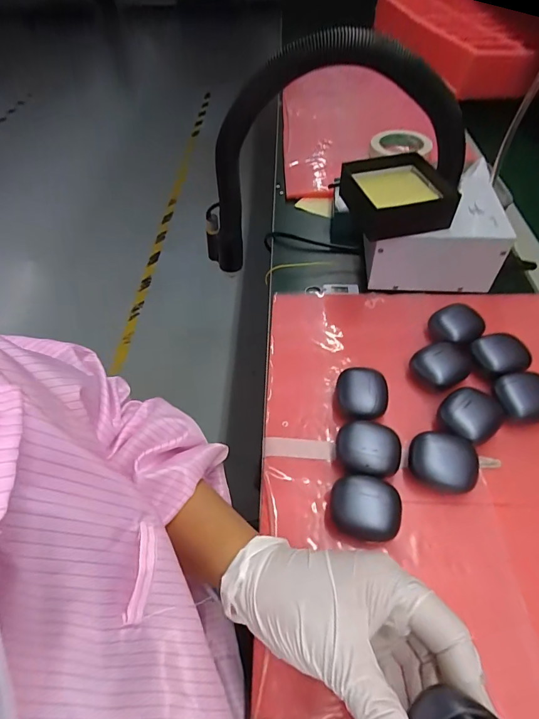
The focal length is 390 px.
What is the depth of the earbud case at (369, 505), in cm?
32.2
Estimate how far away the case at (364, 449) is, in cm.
35.5
